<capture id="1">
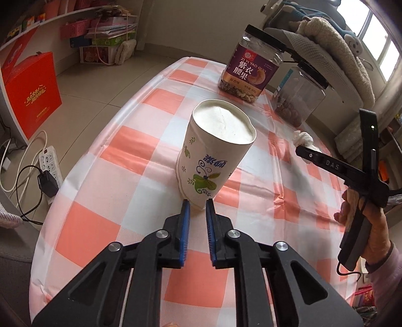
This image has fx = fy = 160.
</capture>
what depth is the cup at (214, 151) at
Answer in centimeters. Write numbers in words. ten centimetres
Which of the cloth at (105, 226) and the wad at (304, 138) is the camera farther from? the wad
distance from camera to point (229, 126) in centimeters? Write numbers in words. ten centimetres
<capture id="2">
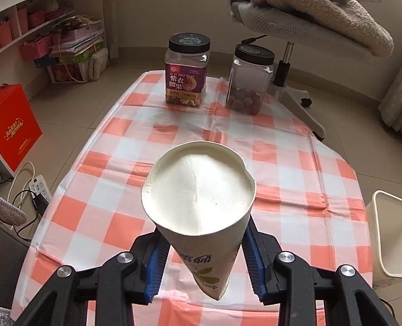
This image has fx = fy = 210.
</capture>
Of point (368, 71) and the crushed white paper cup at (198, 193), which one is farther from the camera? point (368, 71)
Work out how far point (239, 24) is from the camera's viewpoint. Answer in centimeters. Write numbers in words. one hundred five centimetres
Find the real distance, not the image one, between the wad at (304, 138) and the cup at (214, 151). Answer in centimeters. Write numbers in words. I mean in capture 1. twenty-one centimetres
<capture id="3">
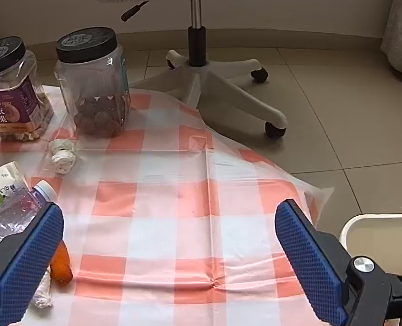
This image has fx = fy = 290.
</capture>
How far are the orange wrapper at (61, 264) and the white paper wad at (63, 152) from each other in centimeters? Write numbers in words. sixteen centimetres
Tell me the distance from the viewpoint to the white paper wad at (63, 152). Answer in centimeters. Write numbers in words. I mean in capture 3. thirty-eight centimetres
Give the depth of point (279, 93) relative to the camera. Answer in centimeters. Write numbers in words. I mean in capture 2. eighty-four centimetres
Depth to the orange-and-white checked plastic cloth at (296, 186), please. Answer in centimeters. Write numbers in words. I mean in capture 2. thirty-eight centimetres
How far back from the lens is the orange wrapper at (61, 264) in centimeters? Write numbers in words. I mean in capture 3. twenty-nine centimetres
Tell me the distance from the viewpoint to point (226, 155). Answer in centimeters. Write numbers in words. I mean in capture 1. ten centimetres
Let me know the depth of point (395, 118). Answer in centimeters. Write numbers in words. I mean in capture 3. ninety-three centimetres
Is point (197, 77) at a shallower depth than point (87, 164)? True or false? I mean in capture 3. false
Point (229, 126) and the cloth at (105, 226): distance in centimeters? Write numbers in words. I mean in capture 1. thirteen centimetres
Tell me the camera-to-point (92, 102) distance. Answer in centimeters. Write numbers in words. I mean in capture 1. fifty-four centimetres
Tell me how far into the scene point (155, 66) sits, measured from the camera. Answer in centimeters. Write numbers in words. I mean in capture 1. eighty-five centimetres
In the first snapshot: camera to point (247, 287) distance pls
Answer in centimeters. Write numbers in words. four centimetres
